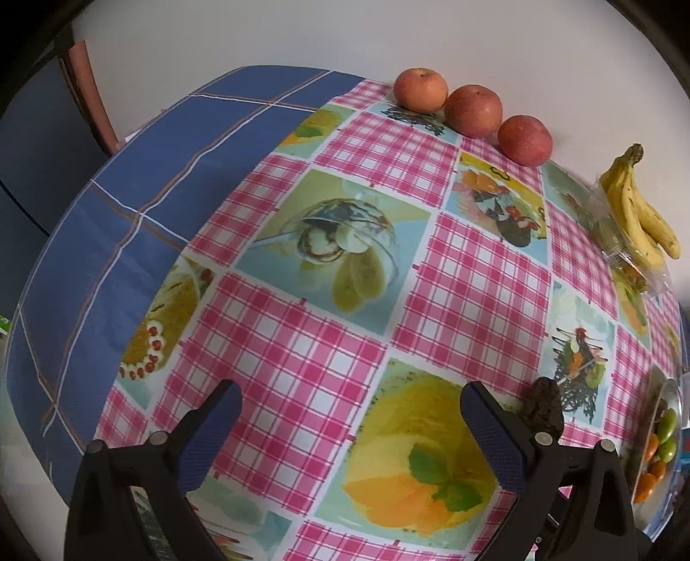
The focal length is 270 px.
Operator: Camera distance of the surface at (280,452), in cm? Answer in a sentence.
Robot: In this image, the depth of the surface at (280,452) is roughly 14.0 cm.
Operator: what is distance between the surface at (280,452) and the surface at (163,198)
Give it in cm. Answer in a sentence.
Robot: A string stretched from the surface at (280,452) to the surface at (163,198) would measure 25.2 cm.
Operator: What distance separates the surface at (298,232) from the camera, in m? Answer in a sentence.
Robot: The camera sees the surface at (298,232) at a depth of 0.195 m.
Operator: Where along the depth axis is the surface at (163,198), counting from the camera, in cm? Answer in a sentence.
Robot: The surface at (163,198) sits 20.3 cm from the camera.
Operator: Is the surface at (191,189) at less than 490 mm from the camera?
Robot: yes
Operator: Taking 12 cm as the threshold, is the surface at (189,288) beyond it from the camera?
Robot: yes
